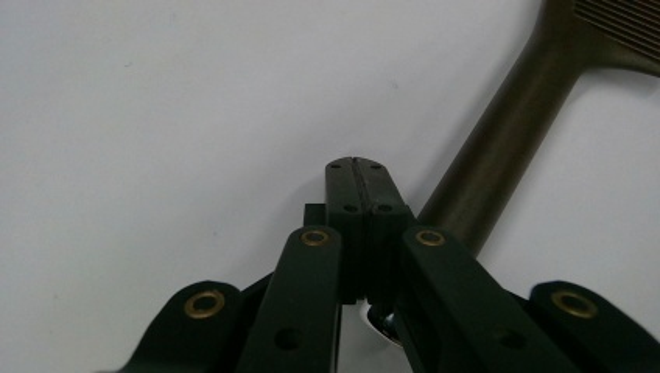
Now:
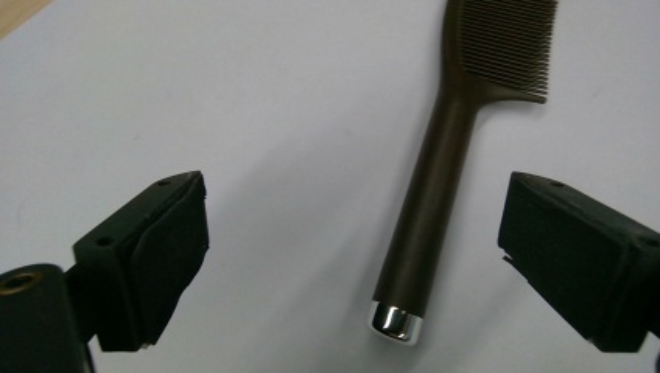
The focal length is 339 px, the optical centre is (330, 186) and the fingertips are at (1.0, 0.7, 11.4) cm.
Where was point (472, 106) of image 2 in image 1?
[576, 65]
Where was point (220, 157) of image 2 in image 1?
[232, 104]
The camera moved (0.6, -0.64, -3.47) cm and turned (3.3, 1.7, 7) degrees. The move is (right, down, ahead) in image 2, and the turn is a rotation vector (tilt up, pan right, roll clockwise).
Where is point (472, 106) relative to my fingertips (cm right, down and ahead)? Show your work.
Match in image 1: (576, 65)
Lens distortion: small
Corrected for the turn = (576, 65) rotated by (-3.3, -1.7, -7) degrees = (542, 62)
Parallax in x = 542 - 472 = 70 px
Pixels from centre = 542 - 330 = 212 px
Depth = (focal length * move right - pixels from centre * move ahead) / parallax = (339 * 0.6 - 212 * (-3.47)) / 70 = (203.4 - (-735.64)) / 70 = 939.04 / 70 = 13.4 cm
Right of the camera = (x - centre x) * depth / focal length = (472 - 330) * 13.4 / 339 = 5.6 cm
Down from the camera = (y - centre y) * depth / focal length = (106 - 186) * 13.4 / 339 = -3.2 cm
From the fingertips = (right, down, depth) - fingertips = (5.6, -3.2, 13.4) - (1.0, 0.7, 11.4) = (4.6, -3.9, 2.0) cm
If I closed now, would that point be between the fingertips? no
